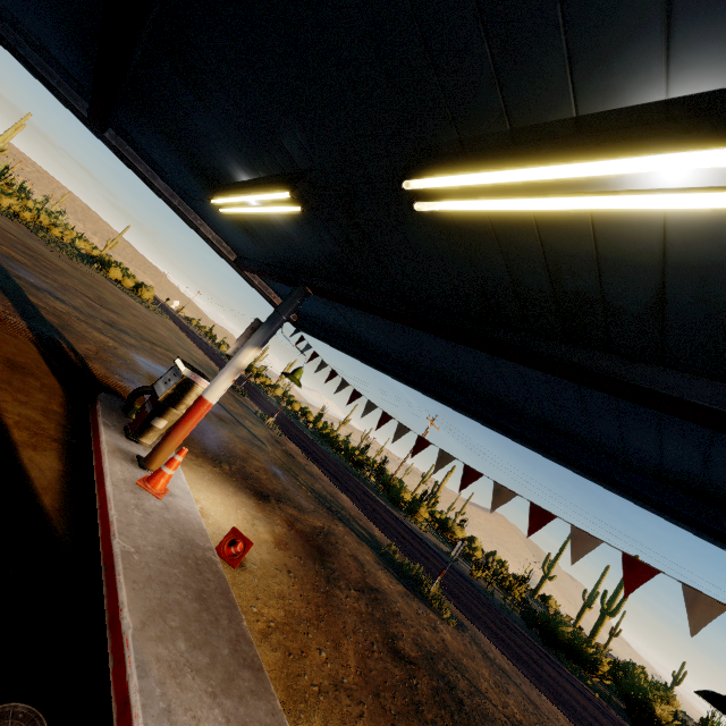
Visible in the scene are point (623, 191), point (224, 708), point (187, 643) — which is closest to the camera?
point (623, 191)

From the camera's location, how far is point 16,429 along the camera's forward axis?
4.67 metres

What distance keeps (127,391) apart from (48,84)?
623 centimetres

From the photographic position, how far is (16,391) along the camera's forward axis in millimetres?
5449

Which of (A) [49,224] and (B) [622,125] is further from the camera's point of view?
(A) [49,224]

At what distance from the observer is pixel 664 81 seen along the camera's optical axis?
52.7 inches

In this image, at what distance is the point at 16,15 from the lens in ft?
17.3

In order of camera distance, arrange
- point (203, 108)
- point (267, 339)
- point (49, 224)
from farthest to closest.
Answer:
point (49, 224) → point (267, 339) → point (203, 108)

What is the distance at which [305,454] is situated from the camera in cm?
1953

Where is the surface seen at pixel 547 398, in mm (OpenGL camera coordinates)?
(2136, -414, -4207)

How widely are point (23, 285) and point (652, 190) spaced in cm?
1494

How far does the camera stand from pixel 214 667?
3.30 m

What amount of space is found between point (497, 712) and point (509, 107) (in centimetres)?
933

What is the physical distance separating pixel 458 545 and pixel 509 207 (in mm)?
11389

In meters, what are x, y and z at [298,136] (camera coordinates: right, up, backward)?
(-0.56, 1.96, -3.15)

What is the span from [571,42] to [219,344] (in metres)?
81.4

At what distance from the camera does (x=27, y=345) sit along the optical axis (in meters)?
7.27

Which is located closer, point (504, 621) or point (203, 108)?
point (203, 108)

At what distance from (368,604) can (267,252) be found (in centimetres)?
726

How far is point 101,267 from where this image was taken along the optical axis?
127ft

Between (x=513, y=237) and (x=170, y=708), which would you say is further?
(x=170, y=708)

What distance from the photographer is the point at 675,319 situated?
7.09 ft

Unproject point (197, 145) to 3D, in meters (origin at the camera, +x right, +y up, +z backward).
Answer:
(-2.20, 2.90, -4.84)
